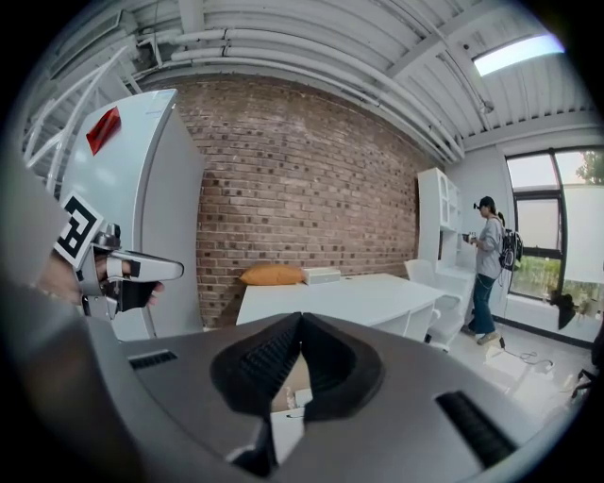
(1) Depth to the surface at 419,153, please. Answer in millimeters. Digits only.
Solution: 1475
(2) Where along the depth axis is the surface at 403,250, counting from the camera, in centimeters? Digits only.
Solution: 138.9
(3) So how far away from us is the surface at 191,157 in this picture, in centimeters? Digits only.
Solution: 52.0
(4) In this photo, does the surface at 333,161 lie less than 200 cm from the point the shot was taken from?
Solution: yep
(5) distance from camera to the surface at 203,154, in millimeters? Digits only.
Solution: 763
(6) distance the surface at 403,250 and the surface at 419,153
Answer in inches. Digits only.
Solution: 57.0
